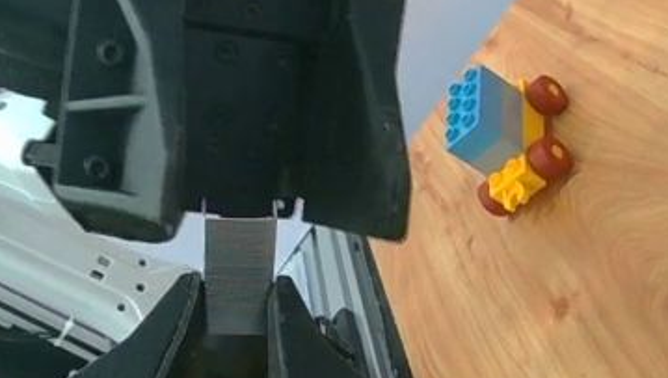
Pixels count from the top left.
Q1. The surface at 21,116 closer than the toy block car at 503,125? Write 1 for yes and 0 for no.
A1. 1

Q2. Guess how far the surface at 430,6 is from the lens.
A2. About 31.4 in

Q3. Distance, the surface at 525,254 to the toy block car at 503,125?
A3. About 3.3 in

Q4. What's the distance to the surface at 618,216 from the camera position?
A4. About 18.0 in

